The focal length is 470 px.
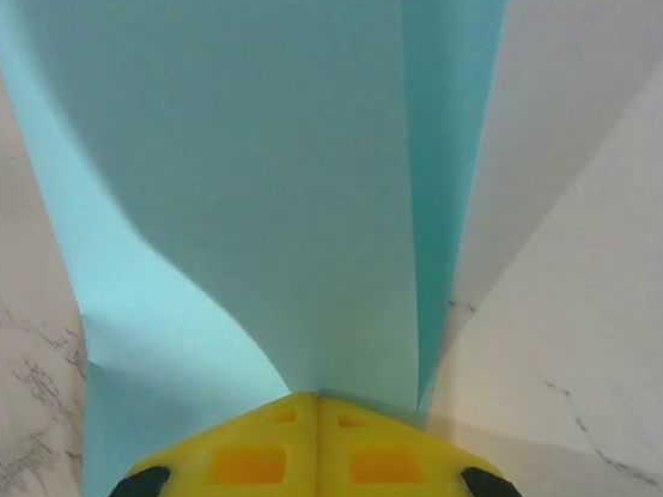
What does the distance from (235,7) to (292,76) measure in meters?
0.018

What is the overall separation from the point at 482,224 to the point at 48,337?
145 mm

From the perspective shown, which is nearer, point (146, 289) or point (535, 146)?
point (535, 146)

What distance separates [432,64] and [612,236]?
0.112ft

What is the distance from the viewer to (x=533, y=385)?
0.071 m

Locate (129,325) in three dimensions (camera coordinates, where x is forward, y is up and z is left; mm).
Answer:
(122, -20, 53)

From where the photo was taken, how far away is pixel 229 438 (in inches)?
2.83

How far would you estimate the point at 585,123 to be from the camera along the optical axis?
0.062 m

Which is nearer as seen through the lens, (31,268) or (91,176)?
(91,176)

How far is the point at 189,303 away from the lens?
0.354 ft

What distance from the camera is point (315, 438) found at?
72 millimetres

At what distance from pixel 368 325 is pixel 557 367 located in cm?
3.0

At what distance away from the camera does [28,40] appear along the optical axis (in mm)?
126

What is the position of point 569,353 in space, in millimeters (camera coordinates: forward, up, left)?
(68, -15, -34)

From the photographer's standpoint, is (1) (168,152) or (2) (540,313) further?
(1) (168,152)

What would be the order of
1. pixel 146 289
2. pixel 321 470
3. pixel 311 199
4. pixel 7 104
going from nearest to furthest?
1. pixel 321 470
2. pixel 311 199
3. pixel 146 289
4. pixel 7 104

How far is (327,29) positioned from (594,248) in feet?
0.170

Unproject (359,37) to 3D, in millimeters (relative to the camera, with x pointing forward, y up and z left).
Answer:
(73, 33, -4)

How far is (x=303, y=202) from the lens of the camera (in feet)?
0.280

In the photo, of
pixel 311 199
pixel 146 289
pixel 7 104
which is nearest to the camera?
pixel 311 199

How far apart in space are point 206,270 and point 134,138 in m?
0.036

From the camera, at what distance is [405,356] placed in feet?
0.264

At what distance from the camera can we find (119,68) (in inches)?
4.21
